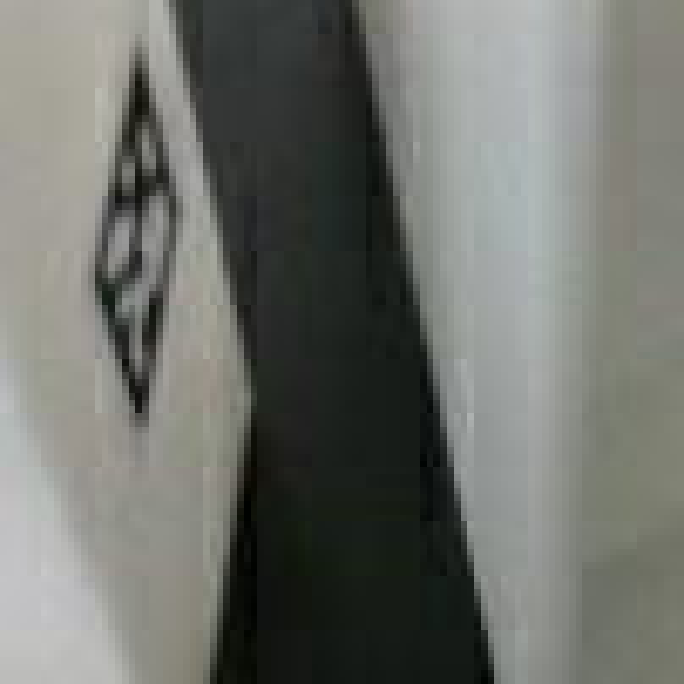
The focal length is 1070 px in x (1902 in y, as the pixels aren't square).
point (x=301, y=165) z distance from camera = 20.5 cm
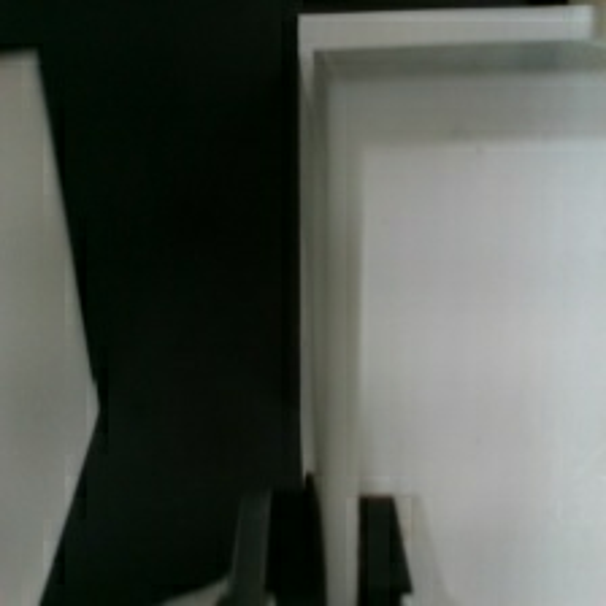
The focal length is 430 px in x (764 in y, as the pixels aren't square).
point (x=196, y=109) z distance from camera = 15.9 cm
